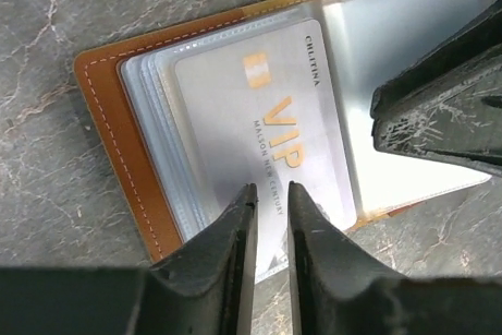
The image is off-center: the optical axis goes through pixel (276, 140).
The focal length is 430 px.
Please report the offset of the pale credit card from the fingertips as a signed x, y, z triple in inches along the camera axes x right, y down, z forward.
(-0.1, -1.0, 0.1)
